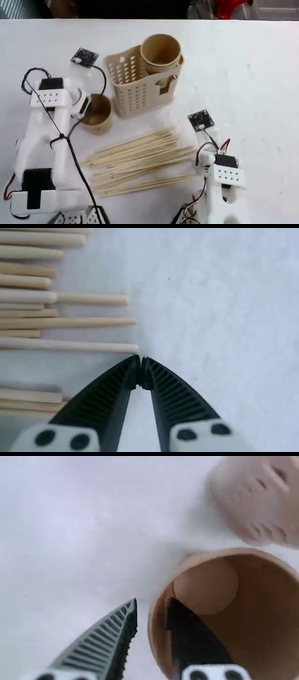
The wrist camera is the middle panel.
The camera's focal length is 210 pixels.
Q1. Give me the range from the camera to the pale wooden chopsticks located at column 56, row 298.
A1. 112 mm.

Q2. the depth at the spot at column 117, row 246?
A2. 116 mm.

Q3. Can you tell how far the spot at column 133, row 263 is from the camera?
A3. 119 mm.

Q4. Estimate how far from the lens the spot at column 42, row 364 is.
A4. 124 mm.

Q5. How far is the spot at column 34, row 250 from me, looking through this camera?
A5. 108 mm.

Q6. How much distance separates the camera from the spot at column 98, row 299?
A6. 119 mm.

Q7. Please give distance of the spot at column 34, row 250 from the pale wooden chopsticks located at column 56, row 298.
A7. 26 mm.

